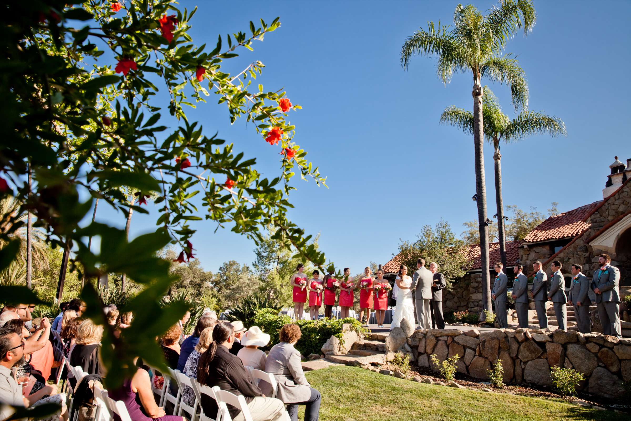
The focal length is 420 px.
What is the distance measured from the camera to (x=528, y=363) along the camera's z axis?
9.22m

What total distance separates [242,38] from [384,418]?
5919mm

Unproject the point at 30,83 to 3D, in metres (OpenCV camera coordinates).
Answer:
(-0.71, -0.32, 1.05)

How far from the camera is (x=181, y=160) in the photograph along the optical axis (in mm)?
1537

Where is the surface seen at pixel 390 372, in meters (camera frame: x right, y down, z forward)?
(1.60, 3.45, 8.91)

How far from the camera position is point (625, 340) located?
8.46m

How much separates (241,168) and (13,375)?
462 centimetres

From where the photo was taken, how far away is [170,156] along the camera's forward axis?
4.40 feet

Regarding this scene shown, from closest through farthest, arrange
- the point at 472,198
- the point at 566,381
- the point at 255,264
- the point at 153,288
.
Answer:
1. the point at 153,288
2. the point at 566,381
3. the point at 472,198
4. the point at 255,264

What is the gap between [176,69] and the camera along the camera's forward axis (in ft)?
5.87

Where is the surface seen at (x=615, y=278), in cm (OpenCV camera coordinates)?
(697, 157, 971)

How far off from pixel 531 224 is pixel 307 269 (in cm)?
2122

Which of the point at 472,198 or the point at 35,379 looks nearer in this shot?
the point at 35,379

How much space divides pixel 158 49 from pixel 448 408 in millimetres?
6788

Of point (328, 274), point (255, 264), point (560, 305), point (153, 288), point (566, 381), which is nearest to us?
point (153, 288)

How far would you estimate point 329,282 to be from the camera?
1.75m

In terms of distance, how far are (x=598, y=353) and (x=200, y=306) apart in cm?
972

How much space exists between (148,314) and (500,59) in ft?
65.3

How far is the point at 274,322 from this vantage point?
1180cm

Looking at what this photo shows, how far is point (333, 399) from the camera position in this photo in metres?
6.98

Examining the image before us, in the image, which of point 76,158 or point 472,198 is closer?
point 76,158

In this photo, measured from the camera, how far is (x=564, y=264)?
1838cm

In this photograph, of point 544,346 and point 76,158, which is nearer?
point 76,158
